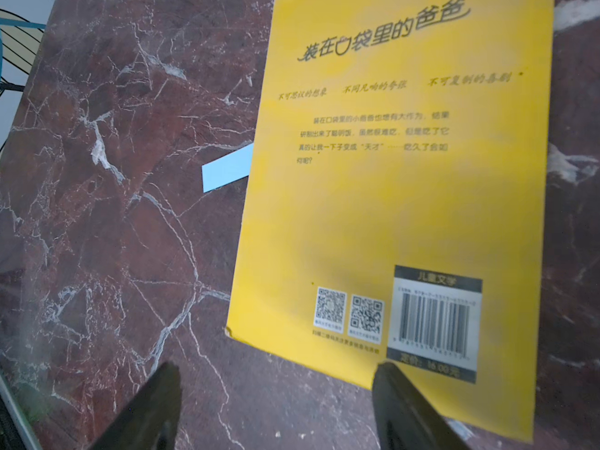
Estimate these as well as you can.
Counting sideways only, which of the pale blue sticky note or the yellow book sits farther from the left side of the frame?
=> The yellow book.
From which side of the photo should a sideways-moving cover start so that the yellow book stays visible longer than the pale blue sticky note, left or right?
=> Left.
Would it be a mistake to say the pale blue sticky note is farther from the camera than the yellow book?
=> No.
